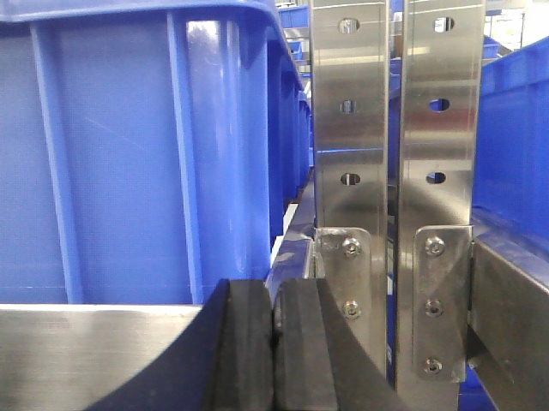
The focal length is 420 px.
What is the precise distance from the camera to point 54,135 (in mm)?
216

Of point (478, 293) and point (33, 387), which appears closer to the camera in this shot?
point (33, 387)

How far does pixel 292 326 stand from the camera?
0.087 meters

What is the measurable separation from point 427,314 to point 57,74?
0.933 ft

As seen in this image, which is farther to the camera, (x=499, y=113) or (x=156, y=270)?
(x=499, y=113)

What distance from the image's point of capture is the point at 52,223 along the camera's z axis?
0.228 metres

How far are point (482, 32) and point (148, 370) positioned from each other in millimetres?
270

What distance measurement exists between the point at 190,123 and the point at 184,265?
0.077m

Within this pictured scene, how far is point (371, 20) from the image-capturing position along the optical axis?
0.258 meters

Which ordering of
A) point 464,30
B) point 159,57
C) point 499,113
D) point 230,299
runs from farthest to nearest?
point 499,113 → point 464,30 → point 159,57 → point 230,299

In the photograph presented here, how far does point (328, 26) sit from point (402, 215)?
13.6 cm

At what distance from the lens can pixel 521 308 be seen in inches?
9.45

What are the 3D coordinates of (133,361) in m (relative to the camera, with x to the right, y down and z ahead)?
(-0.069, 0.090, 0.221)

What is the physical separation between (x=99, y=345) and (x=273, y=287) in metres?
0.096

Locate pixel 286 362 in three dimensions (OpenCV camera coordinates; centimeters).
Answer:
(0.4, 3.1, 7.5)

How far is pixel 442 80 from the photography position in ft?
0.885

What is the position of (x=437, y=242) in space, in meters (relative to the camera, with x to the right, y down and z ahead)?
(0.120, 0.038, 0.298)

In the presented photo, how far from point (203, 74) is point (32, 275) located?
0.478ft

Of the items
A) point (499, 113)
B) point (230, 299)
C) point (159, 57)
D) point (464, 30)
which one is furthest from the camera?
point (499, 113)

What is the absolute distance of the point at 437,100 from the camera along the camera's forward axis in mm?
275

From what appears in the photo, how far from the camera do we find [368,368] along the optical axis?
7.3cm

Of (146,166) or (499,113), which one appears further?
(499,113)

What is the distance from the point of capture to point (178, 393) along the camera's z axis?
0.065m
